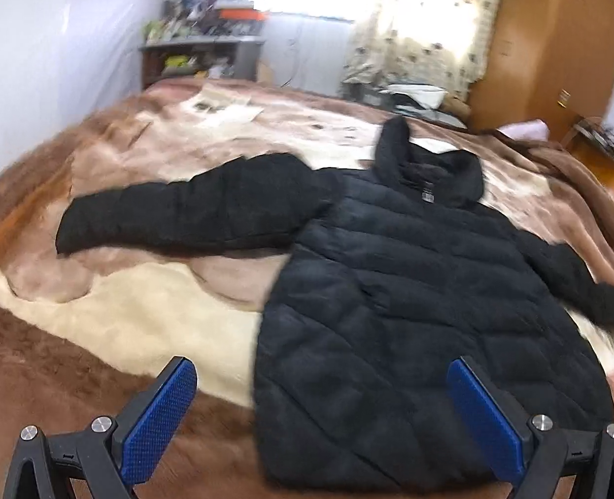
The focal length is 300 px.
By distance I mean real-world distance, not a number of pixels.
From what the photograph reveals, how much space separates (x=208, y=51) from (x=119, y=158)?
5.119 ft

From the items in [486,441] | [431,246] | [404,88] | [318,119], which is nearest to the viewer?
[486,441]

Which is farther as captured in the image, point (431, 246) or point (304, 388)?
point (431, 246)

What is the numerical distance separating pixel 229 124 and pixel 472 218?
665 millimetres

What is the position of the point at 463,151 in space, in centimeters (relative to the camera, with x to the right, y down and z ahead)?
(37.6, -24.4, 64.1)

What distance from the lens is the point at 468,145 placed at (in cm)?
109.3

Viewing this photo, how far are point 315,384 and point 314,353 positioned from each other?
3.3cm

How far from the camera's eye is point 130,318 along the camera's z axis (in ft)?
0.96

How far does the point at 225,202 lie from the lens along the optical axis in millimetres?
426

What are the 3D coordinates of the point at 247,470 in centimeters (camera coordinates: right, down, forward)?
(-5.2, 18.0, 19.8)

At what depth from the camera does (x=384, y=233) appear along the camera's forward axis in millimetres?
445

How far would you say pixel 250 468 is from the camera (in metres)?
0.20

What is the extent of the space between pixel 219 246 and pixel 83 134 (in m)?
0.52

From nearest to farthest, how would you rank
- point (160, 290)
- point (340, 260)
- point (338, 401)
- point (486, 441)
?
1. point (486, 441)
2. point (338, 401)
3. point (160, 290)
4. point (340, 260)

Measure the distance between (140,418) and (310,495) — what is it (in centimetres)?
19.3

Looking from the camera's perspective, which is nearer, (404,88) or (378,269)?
(378,269)

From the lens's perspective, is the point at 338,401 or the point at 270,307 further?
the point at 270,307

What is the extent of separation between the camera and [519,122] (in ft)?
3.66

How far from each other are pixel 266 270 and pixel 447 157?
0.54m

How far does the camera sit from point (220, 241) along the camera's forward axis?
39.8cm

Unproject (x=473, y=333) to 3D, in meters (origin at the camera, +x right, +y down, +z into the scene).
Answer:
(0.205, 0.102, 0.323)

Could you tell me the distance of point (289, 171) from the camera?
474 mm

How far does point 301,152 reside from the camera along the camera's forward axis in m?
0.70
